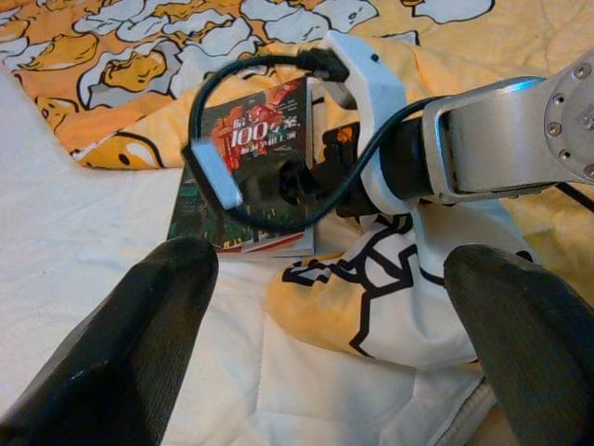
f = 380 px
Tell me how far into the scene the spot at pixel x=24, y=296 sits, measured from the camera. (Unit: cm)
about 35 centimeters
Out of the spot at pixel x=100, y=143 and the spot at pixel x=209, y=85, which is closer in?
the spot at pixel x=209, y=85
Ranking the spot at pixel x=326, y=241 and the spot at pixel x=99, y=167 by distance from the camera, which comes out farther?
the spot at pixel x=99, y=167
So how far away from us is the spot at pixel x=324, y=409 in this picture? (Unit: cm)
about 27 centimeters
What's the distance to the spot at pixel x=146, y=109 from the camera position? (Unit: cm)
about 51 centimeters
